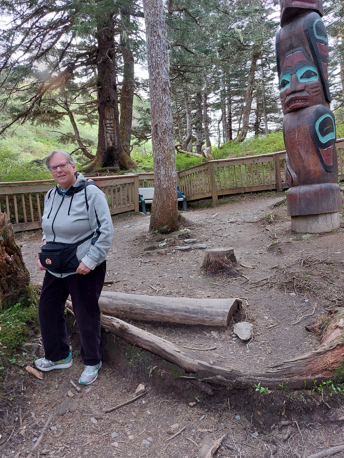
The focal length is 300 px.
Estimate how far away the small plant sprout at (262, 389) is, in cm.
199.8
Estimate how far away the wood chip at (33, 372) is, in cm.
260.2
